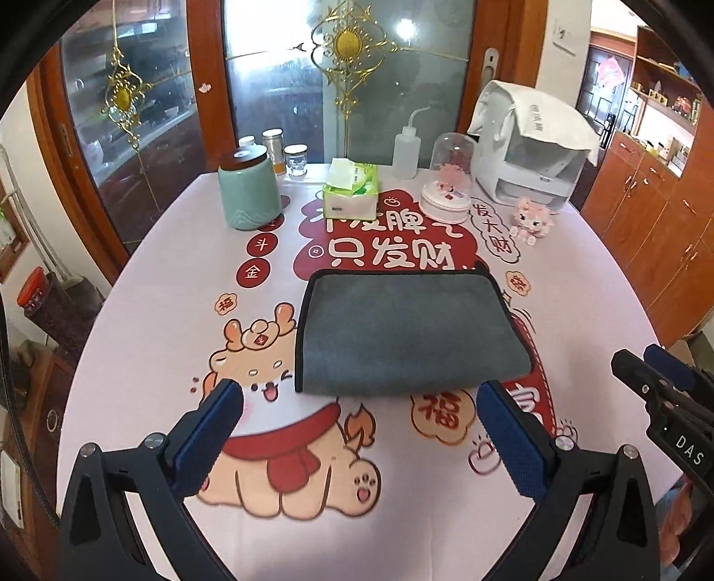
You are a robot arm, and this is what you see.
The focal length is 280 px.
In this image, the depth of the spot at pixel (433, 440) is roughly 10.5 in.
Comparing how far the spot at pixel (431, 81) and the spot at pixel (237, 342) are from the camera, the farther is the spot at pixel (431, 81).
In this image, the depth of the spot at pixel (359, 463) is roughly 9.8 in.
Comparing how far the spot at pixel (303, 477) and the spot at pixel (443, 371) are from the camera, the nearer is the spot at pixel (303, 477).
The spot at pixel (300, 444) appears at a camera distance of 10.3 in.
